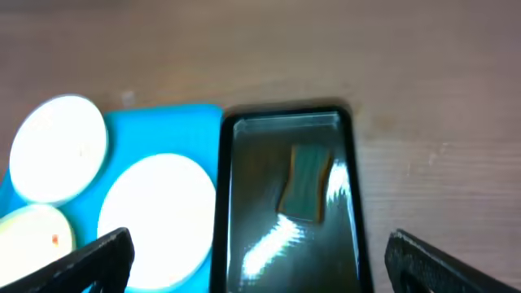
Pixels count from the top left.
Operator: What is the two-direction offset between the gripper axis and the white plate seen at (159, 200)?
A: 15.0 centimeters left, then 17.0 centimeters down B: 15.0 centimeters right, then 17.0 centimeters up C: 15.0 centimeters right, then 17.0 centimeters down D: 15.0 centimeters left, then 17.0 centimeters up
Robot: A
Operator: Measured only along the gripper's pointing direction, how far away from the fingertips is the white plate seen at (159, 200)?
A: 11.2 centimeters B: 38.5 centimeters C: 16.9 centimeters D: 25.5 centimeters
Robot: D
